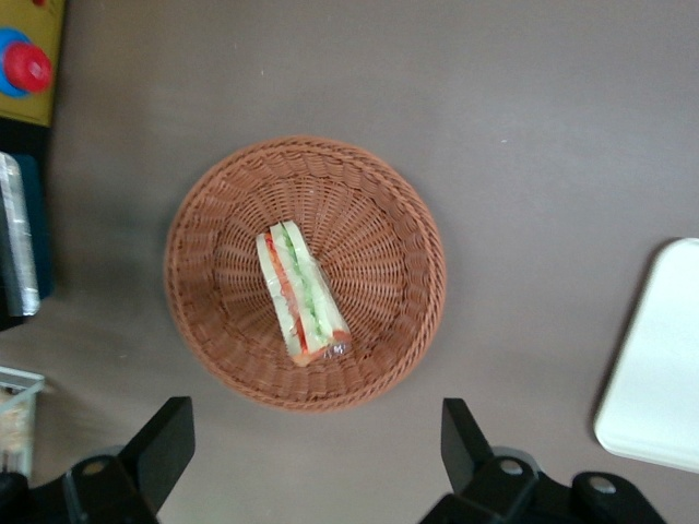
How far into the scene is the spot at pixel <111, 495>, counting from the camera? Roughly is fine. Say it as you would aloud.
Nine centimetres
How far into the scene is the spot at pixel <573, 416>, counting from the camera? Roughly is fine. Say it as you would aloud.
Fifty-one centimetres
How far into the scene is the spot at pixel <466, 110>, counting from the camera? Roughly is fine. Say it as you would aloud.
Forty-four centimetres
